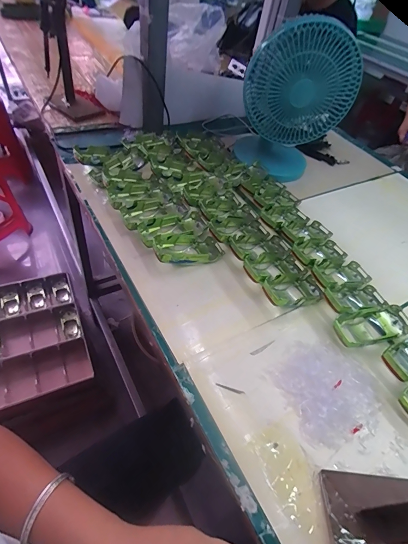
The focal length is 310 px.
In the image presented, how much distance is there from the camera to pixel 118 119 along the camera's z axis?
852 mm

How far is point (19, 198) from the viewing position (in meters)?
1.766

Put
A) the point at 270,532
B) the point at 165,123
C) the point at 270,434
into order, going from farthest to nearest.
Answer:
the point at 165,123 → the point at 270,434 → the point at 270,532

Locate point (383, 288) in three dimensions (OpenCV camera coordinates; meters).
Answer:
(0.329, 0.031, 0.571)

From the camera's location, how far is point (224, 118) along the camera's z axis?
0.941 m

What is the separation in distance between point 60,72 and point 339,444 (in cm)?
101.3

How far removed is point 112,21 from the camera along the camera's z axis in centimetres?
137.0

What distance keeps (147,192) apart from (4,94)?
2.255 metres

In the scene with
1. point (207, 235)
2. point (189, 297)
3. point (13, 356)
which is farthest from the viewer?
point (13, 356)

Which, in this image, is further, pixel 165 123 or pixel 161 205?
pixel 165 123

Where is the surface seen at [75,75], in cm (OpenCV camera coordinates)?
(-42.1, -64.1, 102.2)

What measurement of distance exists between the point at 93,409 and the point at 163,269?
2.550 ft

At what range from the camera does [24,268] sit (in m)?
1.561

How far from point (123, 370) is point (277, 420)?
0.772 metres

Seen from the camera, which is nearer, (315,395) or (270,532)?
(270,532)

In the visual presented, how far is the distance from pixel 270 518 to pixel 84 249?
3.168ft

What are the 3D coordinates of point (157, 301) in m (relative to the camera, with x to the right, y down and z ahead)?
(-0.073, 0.047, 0.493)

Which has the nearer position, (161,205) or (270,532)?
(270,532)

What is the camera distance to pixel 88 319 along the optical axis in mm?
1287

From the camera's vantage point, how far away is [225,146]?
82.5 centimetres

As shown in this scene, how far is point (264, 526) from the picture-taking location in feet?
1.076

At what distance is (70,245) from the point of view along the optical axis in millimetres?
1361

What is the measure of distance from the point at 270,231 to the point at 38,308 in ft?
2.891
